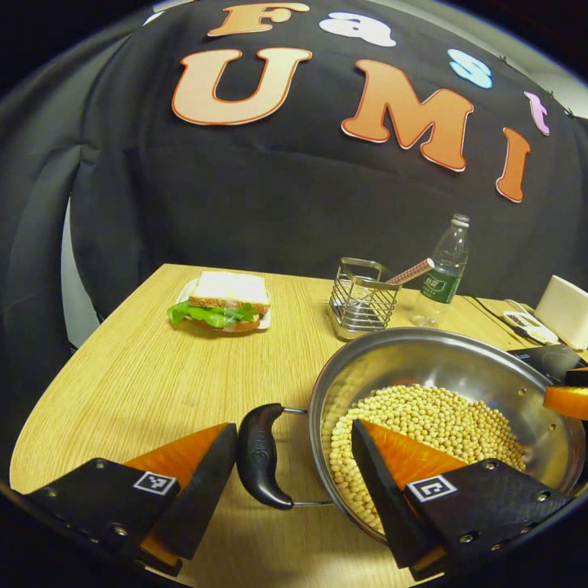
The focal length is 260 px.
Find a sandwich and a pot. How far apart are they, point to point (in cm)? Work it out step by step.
Sandwich: at (227, 303), depth ≈ 30.3 cm
Pot: at (412, 356), depth ≈ 24.8 cm
Difference across the image ≈ 21.3 cm
Depth difference = 30.3 - 24.8 = 5.5 cm
Straight-line distance = √(difference across the image² + depth difference²) = √(21.3² + 5.5²) = 22.0 cm
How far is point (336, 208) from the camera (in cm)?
56.2
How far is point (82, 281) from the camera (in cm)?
50.3
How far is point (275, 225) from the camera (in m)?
0.581
